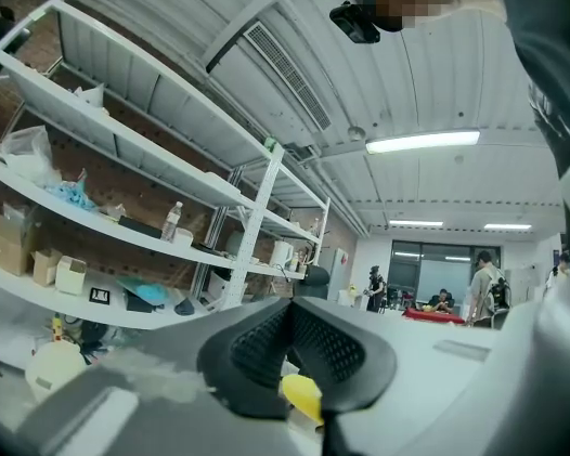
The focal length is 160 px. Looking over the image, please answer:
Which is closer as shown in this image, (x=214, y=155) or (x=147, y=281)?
(x=147, y=281)

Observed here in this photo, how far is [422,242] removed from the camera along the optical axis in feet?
12.859

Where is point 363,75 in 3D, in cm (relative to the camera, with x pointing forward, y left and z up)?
(104.8, -73.5, 139.2)

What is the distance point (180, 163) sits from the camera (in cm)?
68.8

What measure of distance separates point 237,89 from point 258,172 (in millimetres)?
882

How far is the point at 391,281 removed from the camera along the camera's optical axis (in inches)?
160.42

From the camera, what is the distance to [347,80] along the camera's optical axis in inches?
45.45

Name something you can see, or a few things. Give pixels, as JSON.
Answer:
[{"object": "cob", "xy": [302, 396]}]

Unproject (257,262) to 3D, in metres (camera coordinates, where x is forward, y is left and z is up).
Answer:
(1.207, 0.205, -0.261)

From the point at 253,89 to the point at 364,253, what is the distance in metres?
4.904

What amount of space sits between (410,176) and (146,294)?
10.836ft

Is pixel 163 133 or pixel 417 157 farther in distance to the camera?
pixel 417 157

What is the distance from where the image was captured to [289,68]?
1.042 m

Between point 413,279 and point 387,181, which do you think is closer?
point 387,181

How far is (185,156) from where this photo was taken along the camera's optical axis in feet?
3.951

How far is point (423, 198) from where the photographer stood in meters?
2.565

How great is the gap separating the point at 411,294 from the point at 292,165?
14.849ft

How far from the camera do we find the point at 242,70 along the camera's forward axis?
1033 mm
